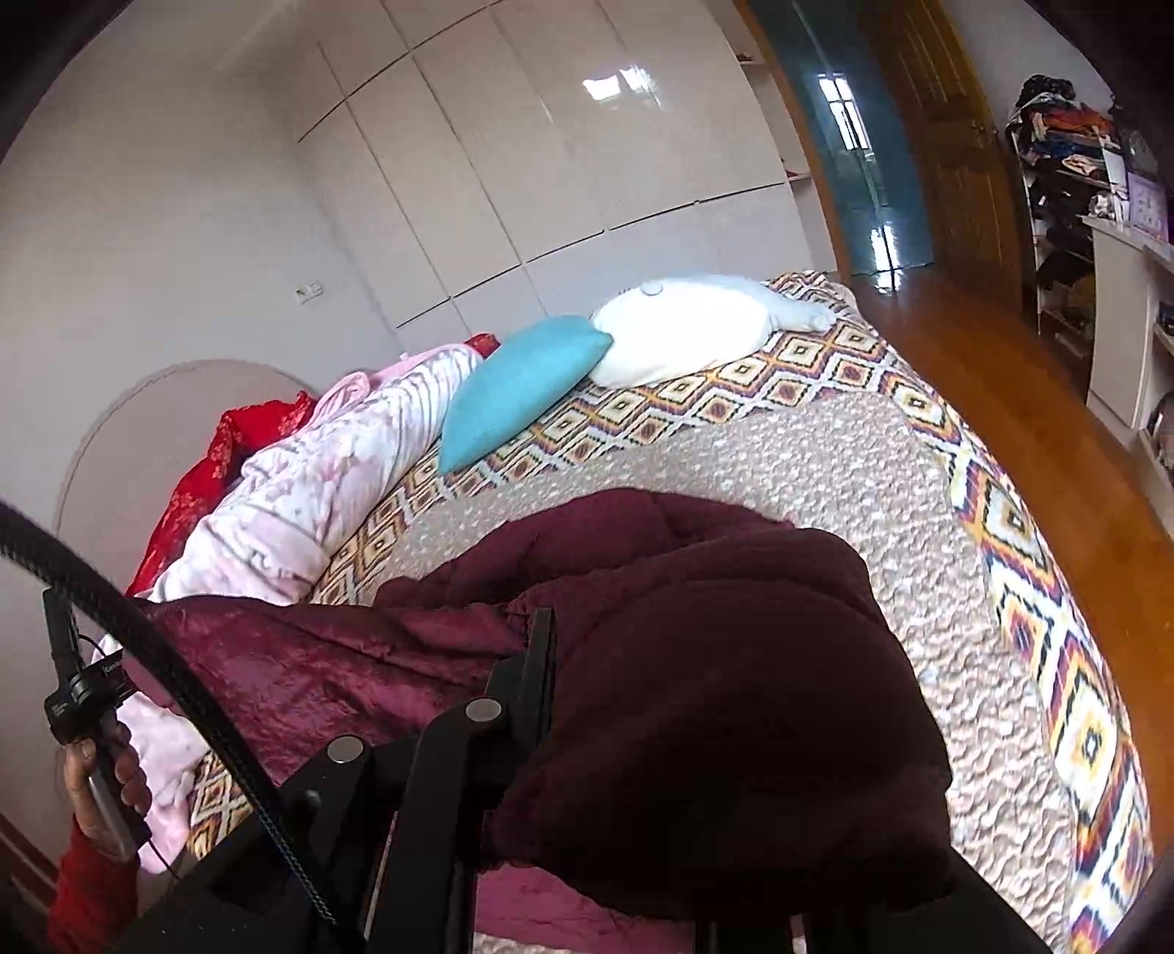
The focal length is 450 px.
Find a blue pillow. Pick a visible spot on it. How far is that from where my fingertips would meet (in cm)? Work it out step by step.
Where the fingertips would meet: pixel (586, 630), depth ≈ 12.9 cm
Blue pillow: pixel (514, 390), depth ≈ 90.3 cm
Forward = object depth − fingertip depth = 90.3 − 12.9 = 77.4 cm
Right of the fingertips ≈ -14.0 cm
Down from the fingertips ≈ -27.4 cm
Total distance = √(forward² + right² + down²) = √(77.4² + (-14.0)² + (-27.4)²) = 83.3 cm
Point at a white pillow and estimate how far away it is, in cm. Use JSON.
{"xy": [683, 331], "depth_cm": 80.8}
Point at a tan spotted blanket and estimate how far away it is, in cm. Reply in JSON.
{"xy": [808, 470], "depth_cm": 49.3}
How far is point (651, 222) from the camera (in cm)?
173.5
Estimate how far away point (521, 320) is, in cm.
211.2
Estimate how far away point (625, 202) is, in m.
1.68
